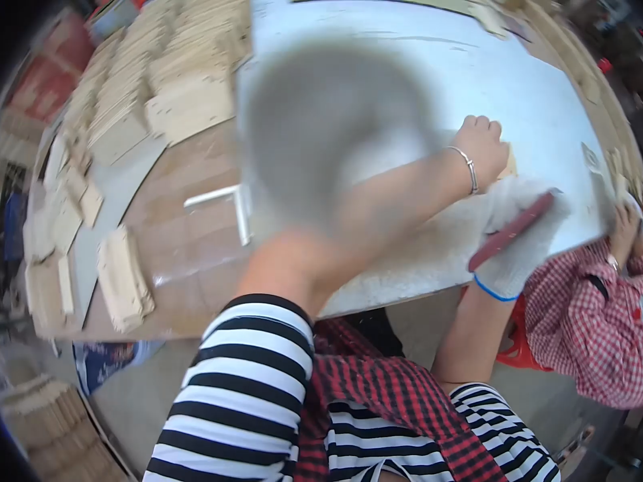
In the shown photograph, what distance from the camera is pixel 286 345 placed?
138mm

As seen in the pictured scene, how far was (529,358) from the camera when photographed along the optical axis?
1.730 feet

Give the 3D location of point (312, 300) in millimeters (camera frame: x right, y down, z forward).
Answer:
(-8, 46, 190)

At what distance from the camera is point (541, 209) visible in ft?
0.40

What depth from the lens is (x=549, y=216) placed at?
4.82 inches

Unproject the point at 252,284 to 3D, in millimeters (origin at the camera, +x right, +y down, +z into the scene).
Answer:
(-50, 30, 172)

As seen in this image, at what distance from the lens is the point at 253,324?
0.14 meters

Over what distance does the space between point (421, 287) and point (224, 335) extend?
247mm

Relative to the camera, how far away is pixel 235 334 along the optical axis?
0.14 meters

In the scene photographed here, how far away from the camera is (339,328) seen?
14.61 inches

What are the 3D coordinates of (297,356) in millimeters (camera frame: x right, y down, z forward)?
(-16, 70, 139)

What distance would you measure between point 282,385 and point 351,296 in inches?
7.46

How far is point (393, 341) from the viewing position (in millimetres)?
394

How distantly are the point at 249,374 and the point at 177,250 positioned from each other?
0.813 ft

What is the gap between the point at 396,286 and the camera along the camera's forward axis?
297 millimetres
